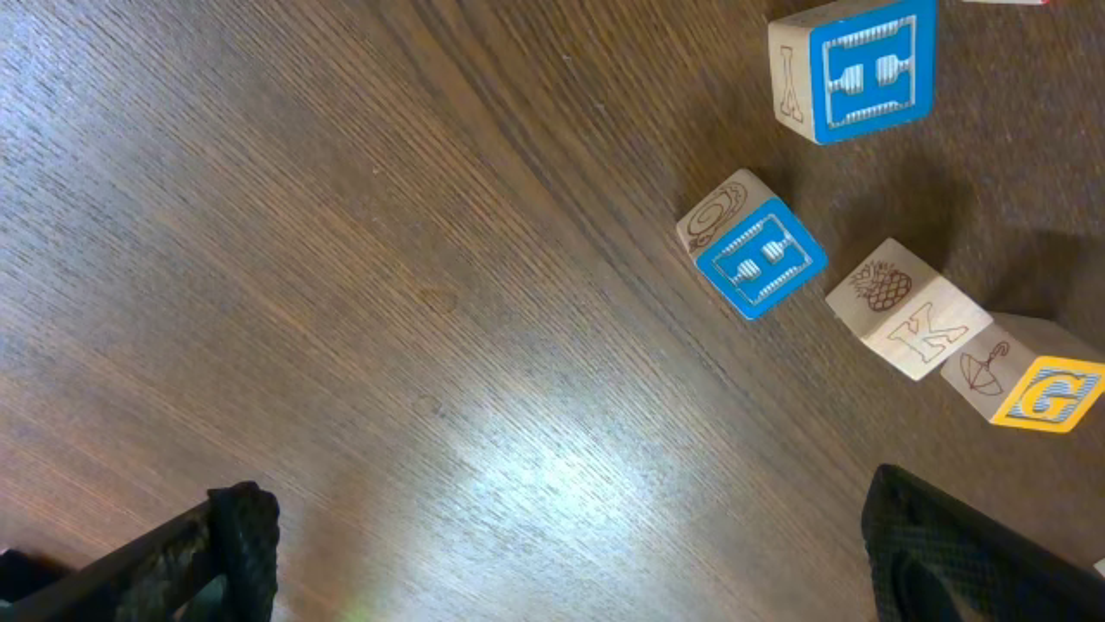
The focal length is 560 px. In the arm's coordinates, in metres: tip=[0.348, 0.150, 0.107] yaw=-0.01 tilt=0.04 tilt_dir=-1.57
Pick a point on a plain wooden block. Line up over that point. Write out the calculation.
Plain wooden block: at (900, 304)
Going straight down, the gripper lands at: (551, 251)
Offset right in the picture ≈ 0.109 m
Offset up in the picture ≈ -0.004 m
Picture right, in the arm's axes = (cos(yaw), sin(yaw)) = (cos(-0.01), sin(-0.01)) = (1.000, -0.010)
Picture up, in the arm's axes = (-sin(yaw), cos(yaw)) = (0.010, 1.000)
Move = offset right × picture right + offset up × picture up = 0.109 × (1.000, -0.010) + (-0.004) × (0.010, 1.000) = (0.109, -0.005) m
Target = tip + move = (0.348, 0.150) + (0.109, -0.005) = (0.457, 0.145) m
Length of the move = √(0.109² + (-0.005)²) = 0.109 m
Lined up already (within 0.02 m)? 0.109 ≥ 0.02, so no
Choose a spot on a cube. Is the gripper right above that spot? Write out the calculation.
Cube: at (1026, 372)
Going straight down, the gripper lands at: (551, 251)
Offset right in the picture ≈ 0.159 m
Offset up in the picture ≈ -0.028 m
Picture right, in the arm's axes = (cos(yaw), sin(yaw)) = (cos(-0.01), sin(-0.01)) = (1.000, -0.010)
Picture up, in the arm's axes = (-sin(yaw), cos(yaw)) = (0.010, 1.000)
Move = offset right × picture right + offset up × picture up = 0.159 × (1.000, -0.010) + (-0.028) × (0.010, 1.000) = (0.159, -0.030) m
Target = tip + move = (0.348, 0.150) + (0.159, -0.030) = (0.507, 0.120) m
Length of the move = √(0.159² + (-0.030)²) = 0.162 m
Lined up (within 0.02 m)? 0.162 ≥ 0.02, so no
